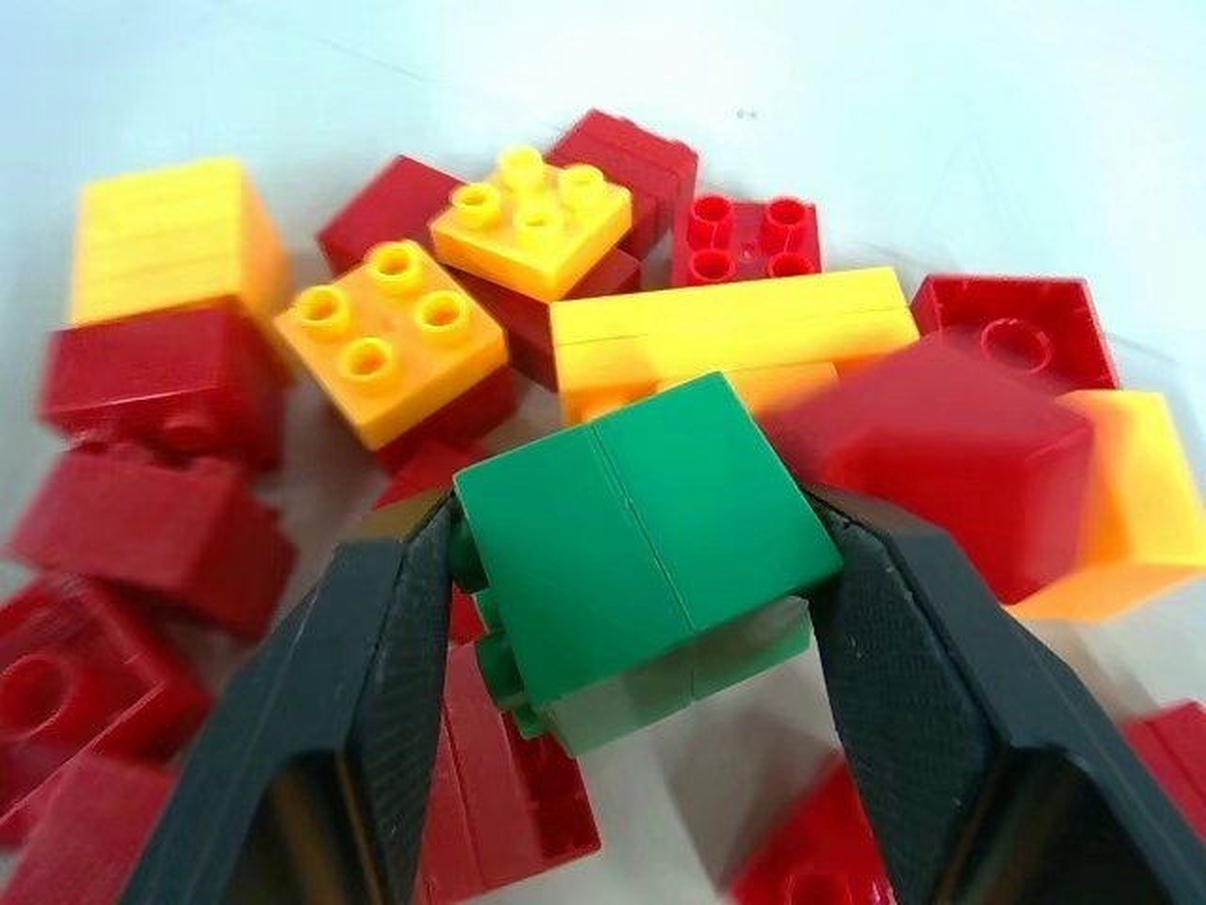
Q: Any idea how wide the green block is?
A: 4.5 cm
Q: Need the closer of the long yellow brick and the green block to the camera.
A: The green block is closest.
